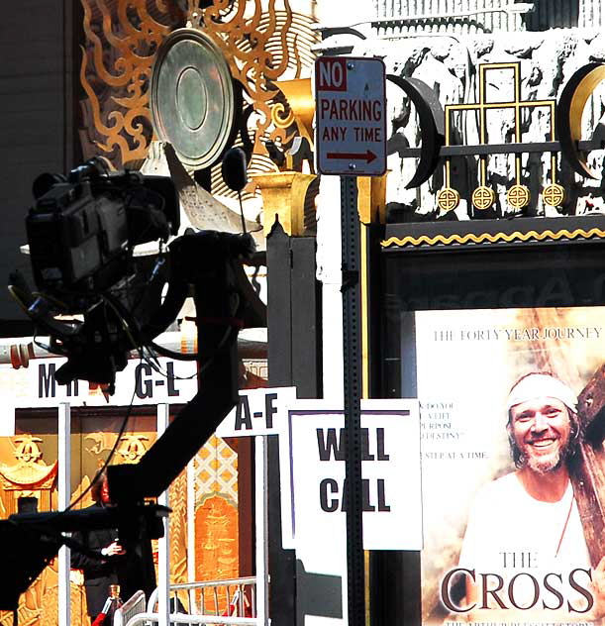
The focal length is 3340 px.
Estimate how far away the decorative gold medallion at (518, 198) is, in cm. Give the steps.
Opposite edges: (518, 184), (518, 209)
Real span ~ 14.9 cm
Apparent span = 209 - 184 = 25 px
Distance = focal length * real span / apparent span = 3340 * 14.9 / 25 = 1990.6 cm
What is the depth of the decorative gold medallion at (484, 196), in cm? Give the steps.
Opposite edges: (483, 185), (483, 210)
Real span ~ 14.9 cm
Apparent span = 210 - 185 = 25 px
Distance = focal length * real span / apparent span = 3340 * 14.9 / 25 = 1990.6 cm
